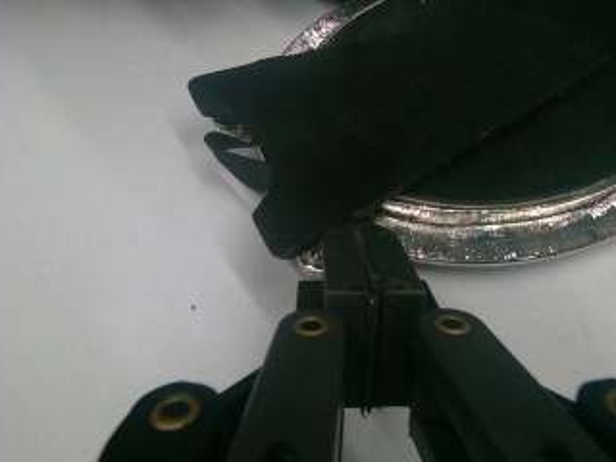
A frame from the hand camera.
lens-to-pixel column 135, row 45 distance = 0.162 meters
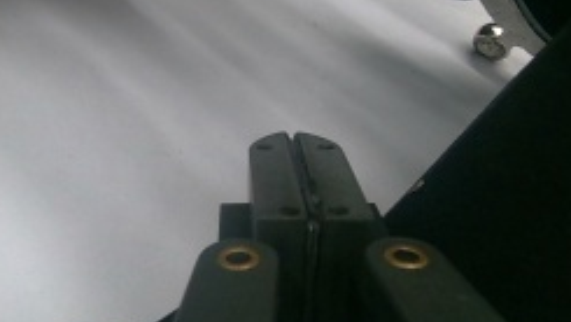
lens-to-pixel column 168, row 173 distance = 0.129 meters
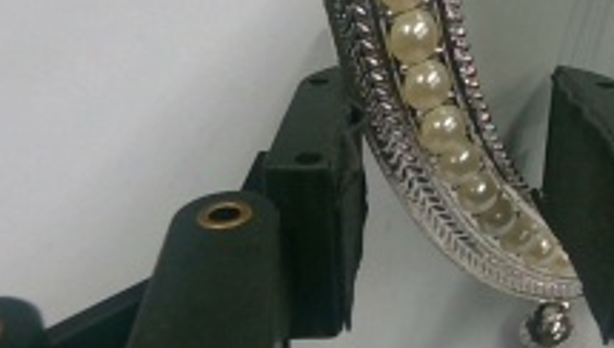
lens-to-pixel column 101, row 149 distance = 0.182 meters
